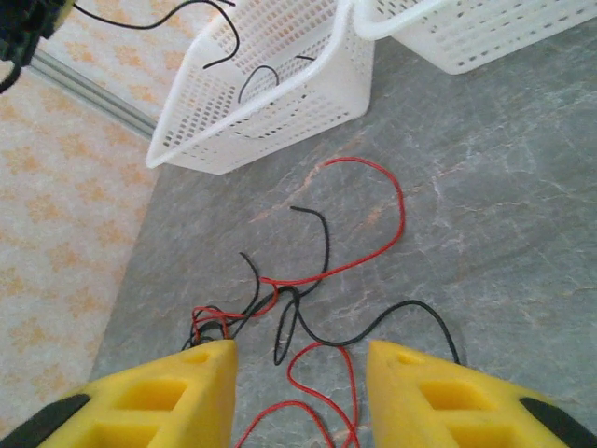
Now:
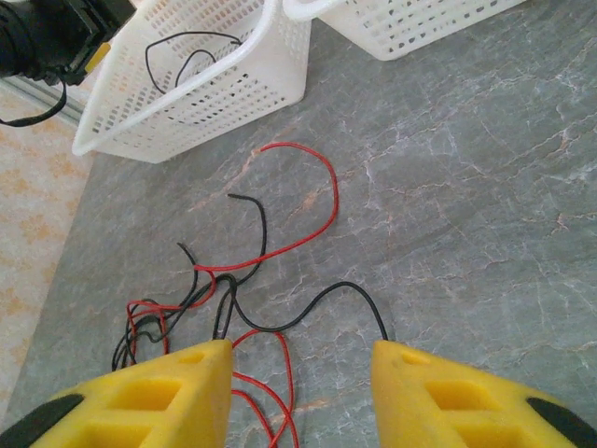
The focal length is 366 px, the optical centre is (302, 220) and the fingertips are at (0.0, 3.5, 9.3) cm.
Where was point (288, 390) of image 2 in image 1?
[352, 406]
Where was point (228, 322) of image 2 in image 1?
[291, 333]
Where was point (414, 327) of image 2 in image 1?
[489, 352]
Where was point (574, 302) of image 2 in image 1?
out of view
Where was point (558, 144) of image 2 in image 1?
out of view
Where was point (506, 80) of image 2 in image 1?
[594, 93]
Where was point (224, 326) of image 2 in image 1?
[287, 337]
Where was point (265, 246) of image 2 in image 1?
[328, 260]
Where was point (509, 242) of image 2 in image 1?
out of view
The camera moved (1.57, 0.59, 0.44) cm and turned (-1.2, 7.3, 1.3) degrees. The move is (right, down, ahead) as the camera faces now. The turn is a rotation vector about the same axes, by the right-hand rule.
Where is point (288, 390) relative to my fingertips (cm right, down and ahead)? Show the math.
Match in image 1: (352, 406)
Lens distortion: small
Without the rotation = (352, 406) rotated by (1.2, -7.3, -1.3) degrees = (309, 394)
Shift in x = 309 − 288 = 21 px
Pixels from centre = 309 − 302 = 7 px
Depth = (focal length × move right − pixels from centre × move ahead) ÷ shift = (366 × 1.57 − 7 × 0.44) ÷ 21 = (574.62 − 3.08) ÷ 21 = 571.54 ÷ 21 = 27.2 cm
Right of the camera = (x − centre x) × depth ÷ focal length = (288 − 302) × 27.2 ÷ 366 = -1.0 cm
Down from the camera = (y − centre y) × depth ÷ focal length = (390 − 220) × 27.2 ÷ 366 = 12.6 cm
From the fingertips = (right, down, depth) − fingertips = (-1.0, 12.6, 27.2) − (0.0, 3.5, 9.3) = (-1.0, 9.1, 17.9) cm
Between the fingers? no
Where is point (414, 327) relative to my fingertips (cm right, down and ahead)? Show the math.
Match in image 1: (489, 352)
Lens distortion: small
Without the rotation = (489, 352) rotated by (1.2, -7.3, -1.3) degrees = (435, 333)
Shift in x = 435 − 414 = 21 px
Pixels from centre = 435 − 302 = 133 px
Depth = (focal length × move right − pixels from centre × move ahead) ÷ shift = (366 × 1.57 − 133 × 0.44) ÷ 21 = (574.62 − 58.52) ÷ 21 = 516.1 ÷ 21 = 24.6 cm
Right of the camera = (x − centre x) × depth ÷ focal length = (414 − 302) × 24.6 ÷ 366 = 7.5 cm
Down from the camera = (y − centre y) × depth ÷ focal length = (327 − 220) × 24.6 ÷ 366 = 7.2 cm
From the fingertips = (right, down, depth) − fingertips = (7.5, 7.2, 24.6) − (0.0, 3.5, 9.3) = (7.5, 3.7, 15.3) cm
Between the fingers? no
